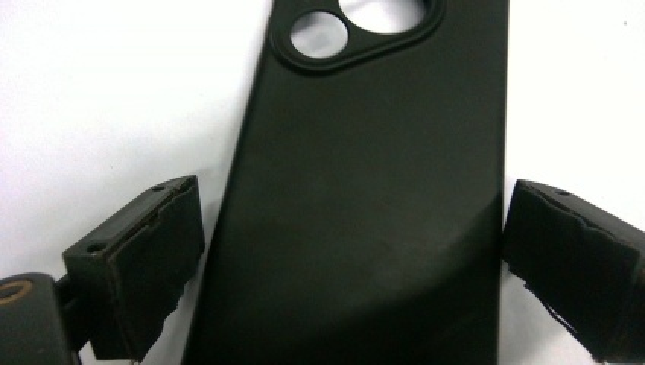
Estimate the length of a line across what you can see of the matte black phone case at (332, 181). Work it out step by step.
Physical size ≈ 7.1 cm
Opposite edges: (230, 179), (501, 186)
Size in pixels = √((501 - 230)² + (186 - 179)²) = 271 px
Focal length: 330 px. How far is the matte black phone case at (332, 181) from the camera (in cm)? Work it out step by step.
Distance from the camera = focal length × physical size / size in pixels = 330 × 7.1 / 271 = 8.6 cm
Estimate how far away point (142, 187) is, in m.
0.100
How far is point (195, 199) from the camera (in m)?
0.083
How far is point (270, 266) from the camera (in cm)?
8.1
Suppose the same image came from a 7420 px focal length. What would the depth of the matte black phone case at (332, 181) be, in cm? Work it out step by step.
Distance from the camera = focal length × physical size / size in pixels = 7420 × 7.1 / 271 = 194.4 cm
